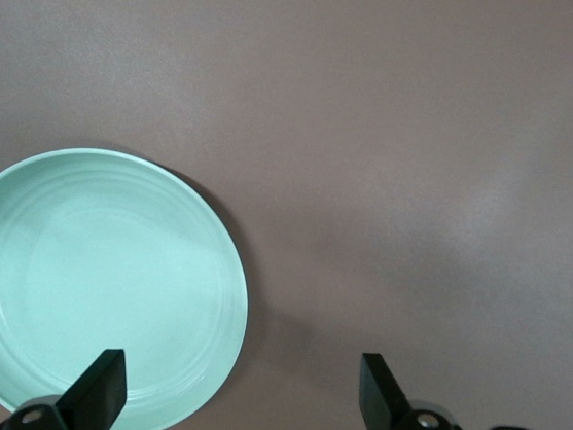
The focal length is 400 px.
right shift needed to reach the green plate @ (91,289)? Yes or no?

No

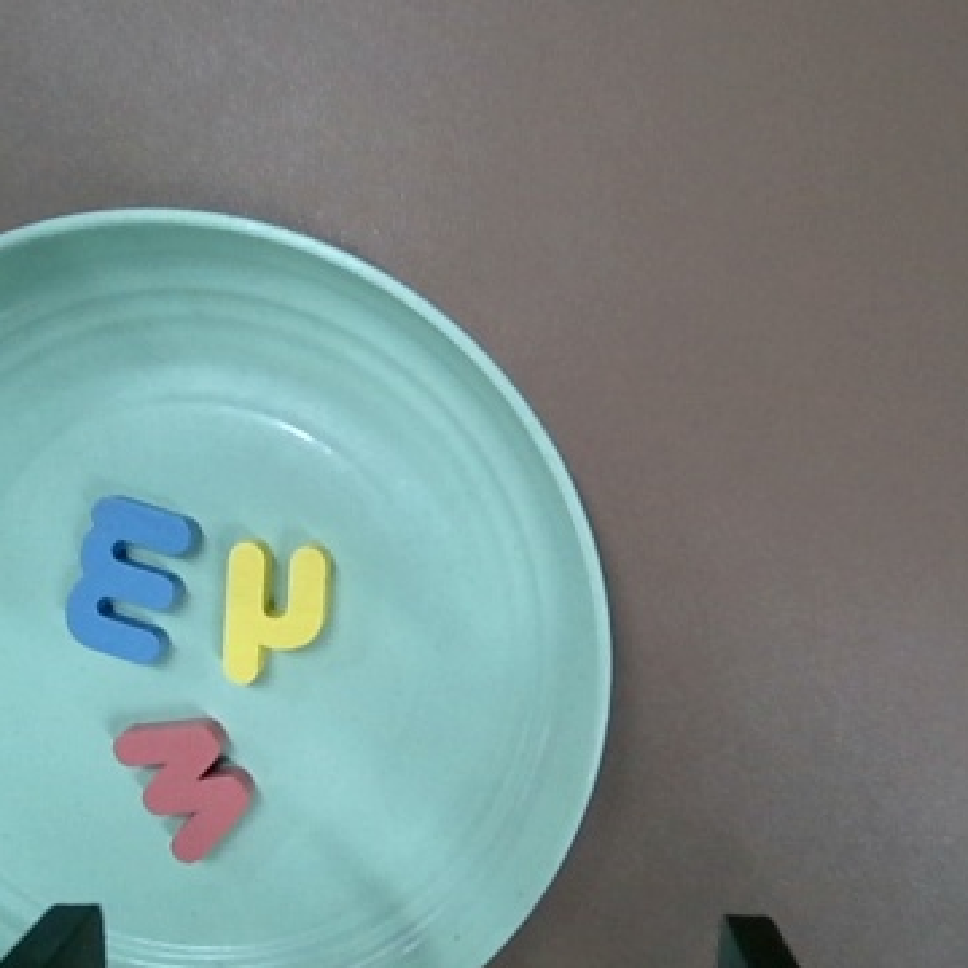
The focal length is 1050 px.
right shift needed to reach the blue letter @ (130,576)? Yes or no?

No

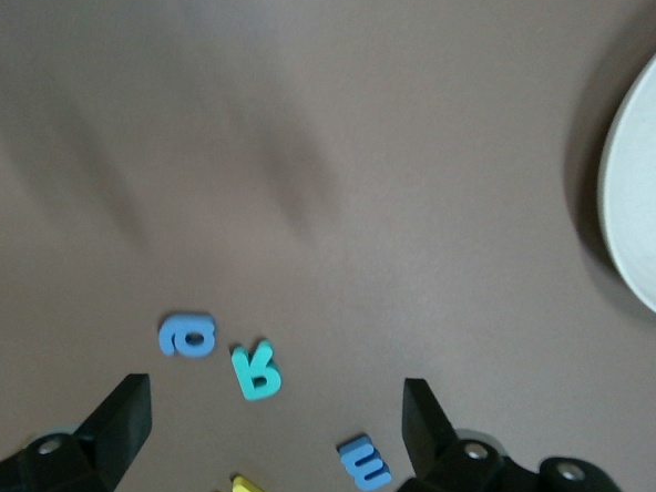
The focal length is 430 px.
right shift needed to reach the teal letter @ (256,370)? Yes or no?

No

